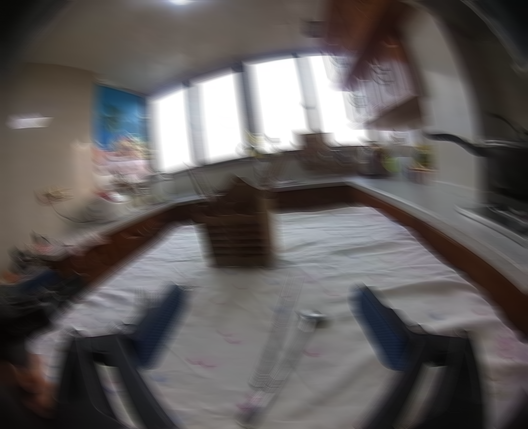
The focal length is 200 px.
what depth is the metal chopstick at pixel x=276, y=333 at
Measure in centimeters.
22.8 centimetres

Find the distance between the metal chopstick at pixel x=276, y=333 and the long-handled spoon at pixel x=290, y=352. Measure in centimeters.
3.8 centimetres

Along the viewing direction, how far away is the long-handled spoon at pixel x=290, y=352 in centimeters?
19.4 centimetres

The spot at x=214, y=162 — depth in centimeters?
206.6 centimetres

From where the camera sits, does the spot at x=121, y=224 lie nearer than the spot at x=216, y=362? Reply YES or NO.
NO

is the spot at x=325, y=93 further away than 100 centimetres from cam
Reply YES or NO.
YES

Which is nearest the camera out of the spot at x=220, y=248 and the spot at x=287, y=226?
the spot at x=220, y=248

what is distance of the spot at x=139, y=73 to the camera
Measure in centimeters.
140.6 centimetres

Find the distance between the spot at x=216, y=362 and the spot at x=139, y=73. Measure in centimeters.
257.4 centimetres

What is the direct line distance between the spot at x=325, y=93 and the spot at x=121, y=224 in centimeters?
223.8 centimetres

